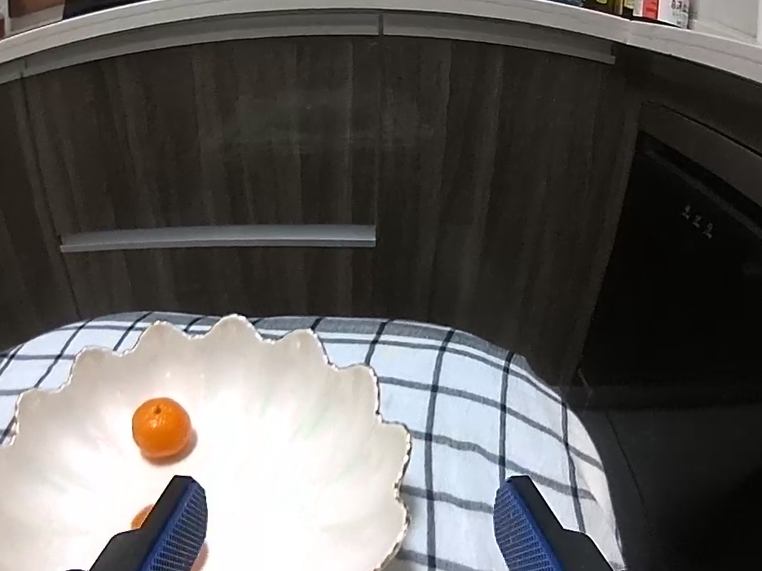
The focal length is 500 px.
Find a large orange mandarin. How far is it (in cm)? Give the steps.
Location: (160, 425)
Edges: (147, 400), (175, 455)
Size in pixels = sqrt((175 - 147)^2 + (455 - 400)^2) = 62 px
True size ≈ 4.4 cm
Distance from the camera = focal length * true size / size in pixels = 500 * 4.4 / 62 = 35.5 cm
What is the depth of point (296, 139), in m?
0.704
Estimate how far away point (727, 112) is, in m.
0.406
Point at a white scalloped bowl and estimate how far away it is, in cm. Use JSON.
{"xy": [295, 458], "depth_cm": 35.1}
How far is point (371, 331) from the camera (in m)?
0.478
